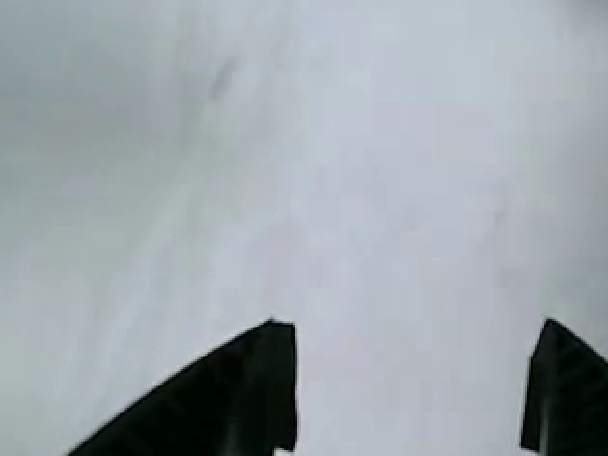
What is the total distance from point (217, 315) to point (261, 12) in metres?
0.08

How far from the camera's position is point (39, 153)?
220 mm

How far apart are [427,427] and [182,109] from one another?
99 mm

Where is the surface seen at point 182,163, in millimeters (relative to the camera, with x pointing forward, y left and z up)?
(218, 30, 16)

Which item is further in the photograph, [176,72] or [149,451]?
[176,72]

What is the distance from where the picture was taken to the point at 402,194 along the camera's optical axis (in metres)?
0.22

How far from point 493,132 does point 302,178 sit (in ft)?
0.16

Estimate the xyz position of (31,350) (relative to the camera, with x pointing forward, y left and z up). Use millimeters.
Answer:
(215, 66, -30)

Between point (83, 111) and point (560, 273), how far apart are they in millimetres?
125

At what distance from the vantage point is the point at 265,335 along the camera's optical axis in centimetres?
12.8

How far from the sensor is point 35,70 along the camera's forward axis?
0.728 feet

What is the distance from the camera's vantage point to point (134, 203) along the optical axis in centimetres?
21.8

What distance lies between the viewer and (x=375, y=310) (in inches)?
8.40

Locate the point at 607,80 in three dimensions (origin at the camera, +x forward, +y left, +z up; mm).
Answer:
(217, -76, 37)

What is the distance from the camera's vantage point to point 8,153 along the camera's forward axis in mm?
220

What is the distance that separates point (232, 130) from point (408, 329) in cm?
6.6

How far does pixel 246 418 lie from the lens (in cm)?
11.5

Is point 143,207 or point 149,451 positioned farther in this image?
point 143,207

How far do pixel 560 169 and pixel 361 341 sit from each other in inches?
2.58

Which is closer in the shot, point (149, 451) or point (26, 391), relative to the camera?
point (149, 451)

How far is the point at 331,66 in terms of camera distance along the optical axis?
0.22 m
